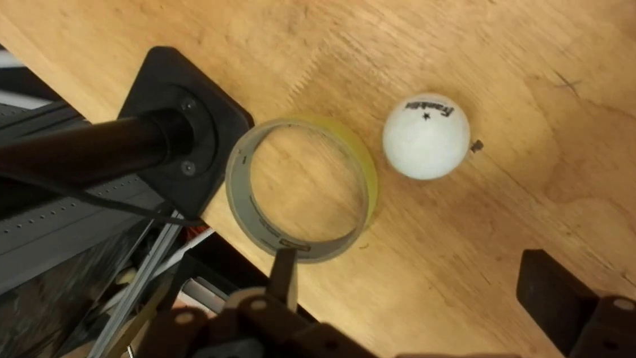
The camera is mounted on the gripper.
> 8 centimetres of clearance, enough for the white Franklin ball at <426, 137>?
Yes.
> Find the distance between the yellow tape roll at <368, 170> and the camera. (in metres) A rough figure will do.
Approx. 0.22 metres.
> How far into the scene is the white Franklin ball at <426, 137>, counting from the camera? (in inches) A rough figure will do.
Approx. 7 inches.
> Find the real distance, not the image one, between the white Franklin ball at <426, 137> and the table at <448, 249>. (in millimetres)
Approx. 80 millimetres.
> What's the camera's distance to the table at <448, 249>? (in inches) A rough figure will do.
Approx. 9 inches.
